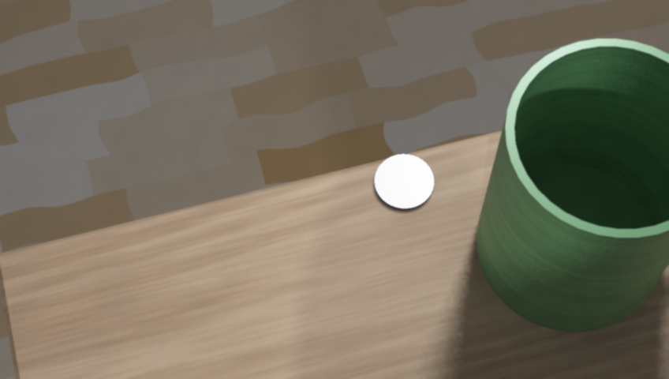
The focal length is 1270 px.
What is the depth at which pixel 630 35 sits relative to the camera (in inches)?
61.88

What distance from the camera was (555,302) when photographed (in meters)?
0.466

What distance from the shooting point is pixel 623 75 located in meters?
0.448

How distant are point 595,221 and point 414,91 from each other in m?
1.042

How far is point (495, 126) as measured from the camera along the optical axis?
152.0 centimetres

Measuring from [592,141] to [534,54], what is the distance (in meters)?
1.084

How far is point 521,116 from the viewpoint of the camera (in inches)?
17.75

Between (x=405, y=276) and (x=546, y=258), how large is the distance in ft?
0.259

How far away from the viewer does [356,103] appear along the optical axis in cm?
153.4

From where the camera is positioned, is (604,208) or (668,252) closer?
(668,252)

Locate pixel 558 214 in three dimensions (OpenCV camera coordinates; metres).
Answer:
(0.072, 0.008, 0.406)

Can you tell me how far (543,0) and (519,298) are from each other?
1.163 metres

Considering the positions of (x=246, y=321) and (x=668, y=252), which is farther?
(x=246, y=321)

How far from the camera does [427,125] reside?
1.521 meters

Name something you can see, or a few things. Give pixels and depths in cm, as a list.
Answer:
- coin (404, 181): 51.5 cm

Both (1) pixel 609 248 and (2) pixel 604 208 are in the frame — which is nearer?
(1) pixel 609 248

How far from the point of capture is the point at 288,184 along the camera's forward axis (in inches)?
20.41

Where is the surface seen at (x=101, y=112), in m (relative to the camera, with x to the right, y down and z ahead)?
(-0.281, -0.093, 1.530)
